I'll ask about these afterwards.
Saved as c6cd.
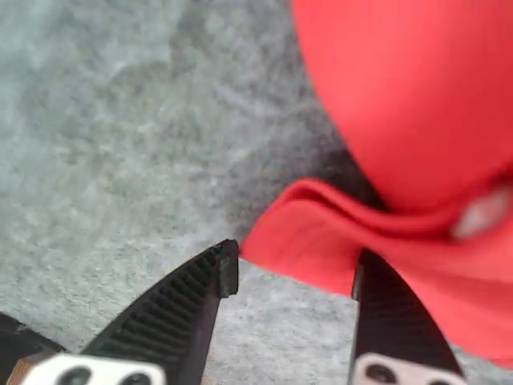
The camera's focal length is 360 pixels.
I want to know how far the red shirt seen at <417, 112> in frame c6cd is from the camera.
8.1 cm
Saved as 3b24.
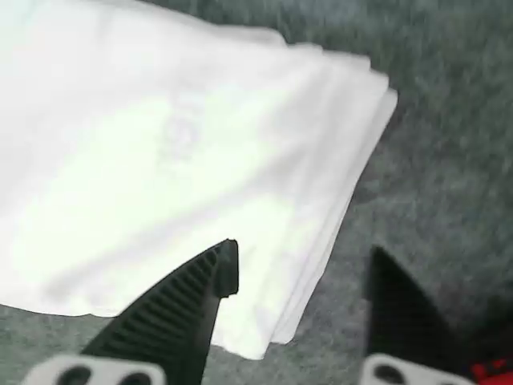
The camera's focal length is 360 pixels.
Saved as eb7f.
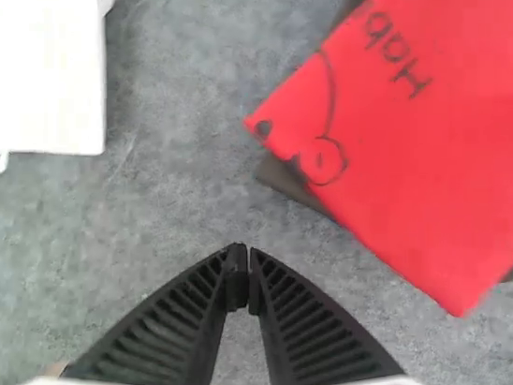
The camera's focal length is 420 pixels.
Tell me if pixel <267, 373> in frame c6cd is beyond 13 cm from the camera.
yes
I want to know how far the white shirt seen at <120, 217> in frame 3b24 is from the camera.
17.7 cm
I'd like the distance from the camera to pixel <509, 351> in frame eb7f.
30.2 cm
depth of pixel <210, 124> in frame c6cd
9.1 cm
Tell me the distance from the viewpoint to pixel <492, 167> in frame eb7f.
20.2 cm
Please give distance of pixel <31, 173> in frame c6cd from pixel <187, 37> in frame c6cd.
6.9 cm
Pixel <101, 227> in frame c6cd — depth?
12.4 cm
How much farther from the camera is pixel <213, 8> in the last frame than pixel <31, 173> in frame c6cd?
14.5 cm
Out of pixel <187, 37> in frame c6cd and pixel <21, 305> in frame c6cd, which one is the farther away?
pixel <21, 305> in frame c6cd
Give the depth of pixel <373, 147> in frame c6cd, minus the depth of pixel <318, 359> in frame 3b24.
-12.6 cm
